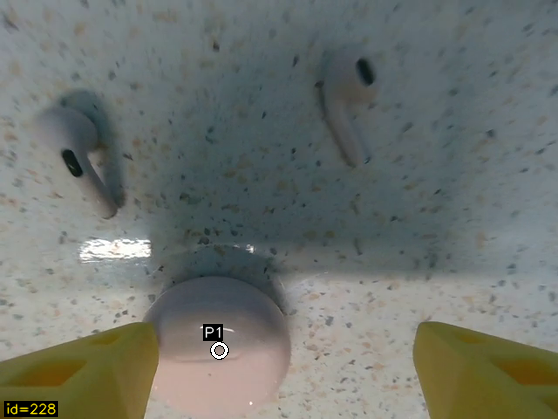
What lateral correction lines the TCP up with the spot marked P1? left by 20mm
